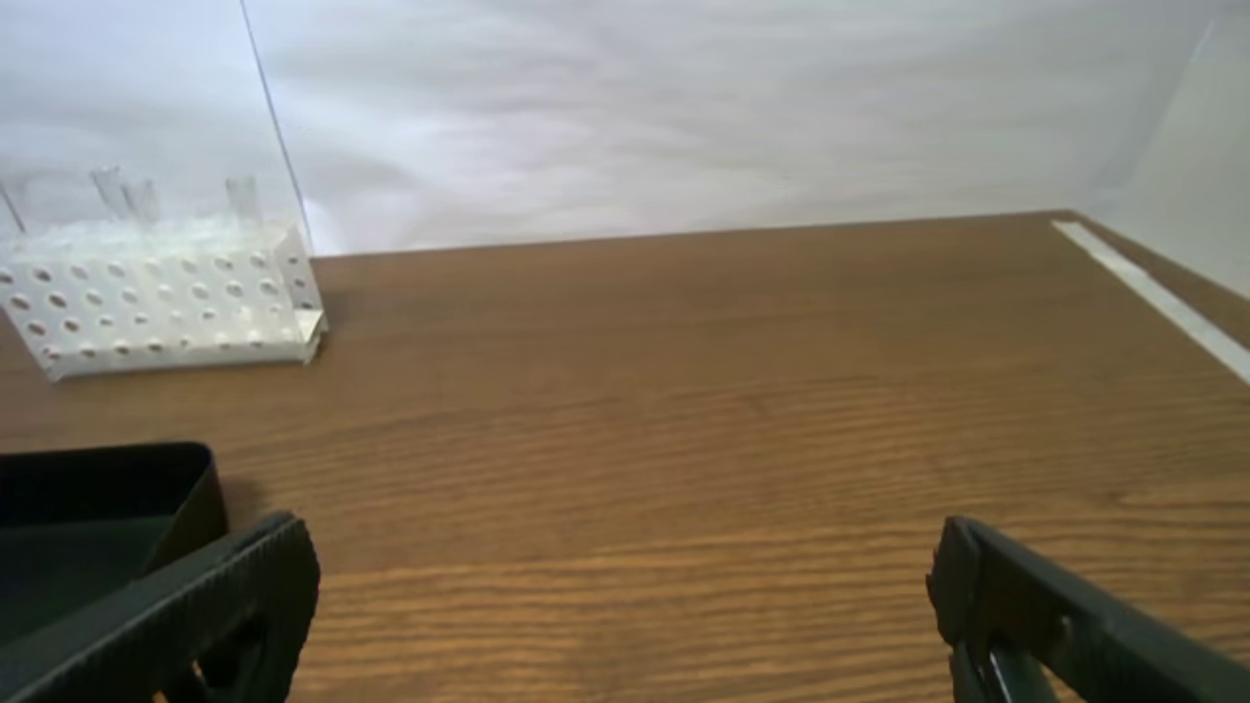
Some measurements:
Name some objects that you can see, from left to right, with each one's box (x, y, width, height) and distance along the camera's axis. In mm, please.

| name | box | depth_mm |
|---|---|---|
| white perforated rack | [0, 217, 326, 164] | 415 |
| black plastic bin | [0, 443, 227, 205] | 324 |

